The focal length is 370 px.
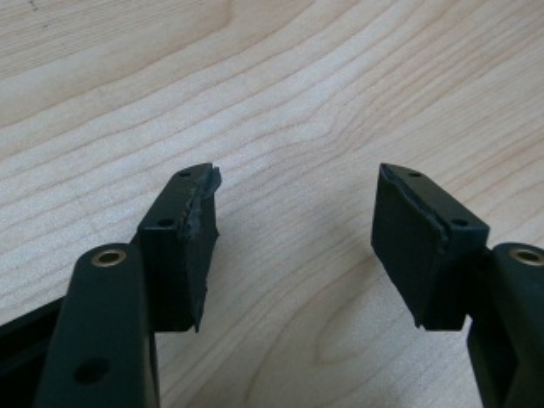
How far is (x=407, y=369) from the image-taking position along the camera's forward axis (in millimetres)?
98

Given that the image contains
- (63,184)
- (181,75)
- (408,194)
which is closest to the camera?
(408,194)

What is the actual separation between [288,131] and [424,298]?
71 millimetres

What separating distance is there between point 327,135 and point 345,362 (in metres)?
0.072

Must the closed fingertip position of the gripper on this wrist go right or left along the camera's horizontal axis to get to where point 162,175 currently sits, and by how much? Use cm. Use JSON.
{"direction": "left", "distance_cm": 3.8}

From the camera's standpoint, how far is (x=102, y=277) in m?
0.065

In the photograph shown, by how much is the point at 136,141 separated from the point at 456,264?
98mm

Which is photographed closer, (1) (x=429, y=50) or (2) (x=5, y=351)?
(2) (x=5, y=351)

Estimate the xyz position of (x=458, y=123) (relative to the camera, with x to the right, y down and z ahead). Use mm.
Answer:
(69, -30, 136)

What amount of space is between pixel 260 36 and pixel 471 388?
137 mm

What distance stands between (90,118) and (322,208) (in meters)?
0.081

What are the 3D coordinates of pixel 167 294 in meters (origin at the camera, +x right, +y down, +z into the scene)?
(-0.021, 0.019, 0.075)

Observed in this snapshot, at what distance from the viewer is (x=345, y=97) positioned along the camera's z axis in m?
0.135

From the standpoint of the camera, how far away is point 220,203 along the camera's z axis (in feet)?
0.370

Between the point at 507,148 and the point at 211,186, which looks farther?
the point at 507,148

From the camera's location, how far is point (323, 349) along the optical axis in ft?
0.322

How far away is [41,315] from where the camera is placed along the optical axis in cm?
6.6

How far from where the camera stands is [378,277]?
0.354 feet

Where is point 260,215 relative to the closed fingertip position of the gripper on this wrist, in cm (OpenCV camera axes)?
(-0.8, 0.8, 0.5)

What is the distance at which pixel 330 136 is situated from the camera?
0.127m

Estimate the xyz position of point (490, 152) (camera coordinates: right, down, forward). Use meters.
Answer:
(0.078, -0.019, 0.132)

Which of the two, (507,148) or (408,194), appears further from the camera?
(507,148)

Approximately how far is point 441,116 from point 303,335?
0.095 meters

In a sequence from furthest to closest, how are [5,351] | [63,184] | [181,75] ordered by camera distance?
[181,75], [63,184], [5,351]

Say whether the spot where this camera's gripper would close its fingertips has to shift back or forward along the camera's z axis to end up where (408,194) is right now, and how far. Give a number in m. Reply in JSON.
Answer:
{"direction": "back", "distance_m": 0.022}

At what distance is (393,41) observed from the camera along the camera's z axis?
0.151 m

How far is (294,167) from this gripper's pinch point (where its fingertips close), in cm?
1.5
